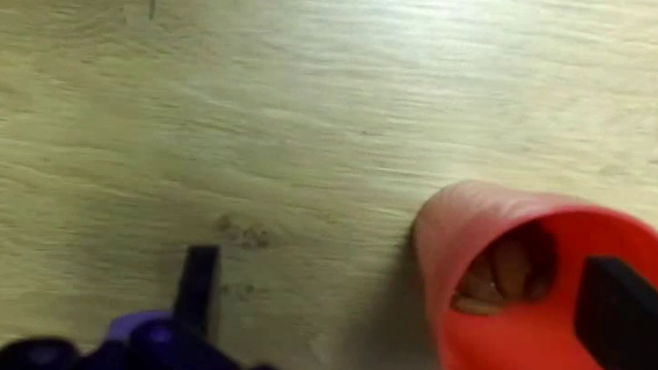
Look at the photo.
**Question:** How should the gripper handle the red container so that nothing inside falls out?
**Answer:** Grip it gently by the wall and keep its open end tilted upward.

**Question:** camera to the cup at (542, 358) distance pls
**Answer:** 24.2 centimetres

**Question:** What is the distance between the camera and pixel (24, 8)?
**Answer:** 28.4 centimetres

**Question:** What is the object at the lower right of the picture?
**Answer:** It is a red cup with some brownish pieces inside.

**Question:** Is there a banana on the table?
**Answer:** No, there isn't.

